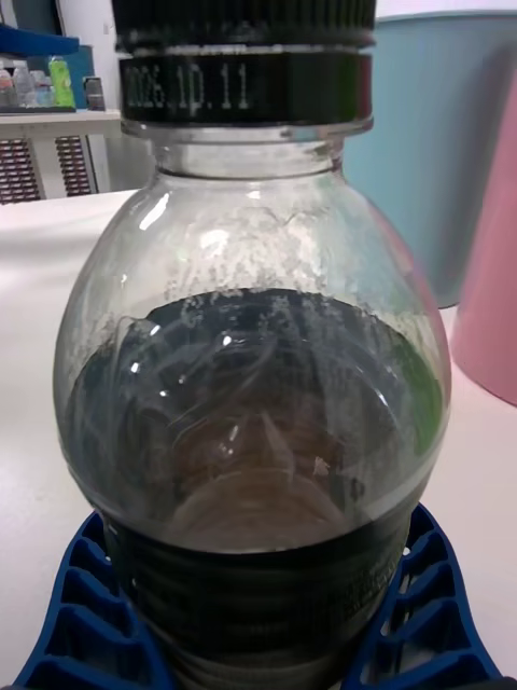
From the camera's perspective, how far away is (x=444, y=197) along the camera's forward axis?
1.088ft

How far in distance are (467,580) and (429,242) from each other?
10.37 inches

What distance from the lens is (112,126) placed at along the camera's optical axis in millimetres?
1436

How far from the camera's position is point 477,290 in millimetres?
284

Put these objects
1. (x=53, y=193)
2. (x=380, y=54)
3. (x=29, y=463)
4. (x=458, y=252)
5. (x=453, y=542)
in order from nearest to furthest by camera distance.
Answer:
(x=453, y=542) → (x=29, y=463) → (x=380, y=54) → (x=458, y=252) → (x=53, y=193)

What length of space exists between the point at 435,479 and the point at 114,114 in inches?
62.39

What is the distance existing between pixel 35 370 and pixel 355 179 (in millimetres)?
299

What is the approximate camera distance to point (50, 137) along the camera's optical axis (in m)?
1.387

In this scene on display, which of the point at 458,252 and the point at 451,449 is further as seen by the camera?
the point at 458,252

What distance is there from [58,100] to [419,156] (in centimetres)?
159.8

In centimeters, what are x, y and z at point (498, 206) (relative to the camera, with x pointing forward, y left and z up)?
(25.5, -14.8, 8.6)

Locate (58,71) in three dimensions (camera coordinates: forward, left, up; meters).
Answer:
(1.472, 0.688, 0.974)

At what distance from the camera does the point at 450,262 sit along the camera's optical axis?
0.364 m

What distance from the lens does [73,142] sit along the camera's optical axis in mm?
2680

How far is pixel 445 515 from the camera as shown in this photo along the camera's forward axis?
20.2 cm

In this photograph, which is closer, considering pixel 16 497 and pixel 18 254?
pixel 16 497

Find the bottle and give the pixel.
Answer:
[259,357]

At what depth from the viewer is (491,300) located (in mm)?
271
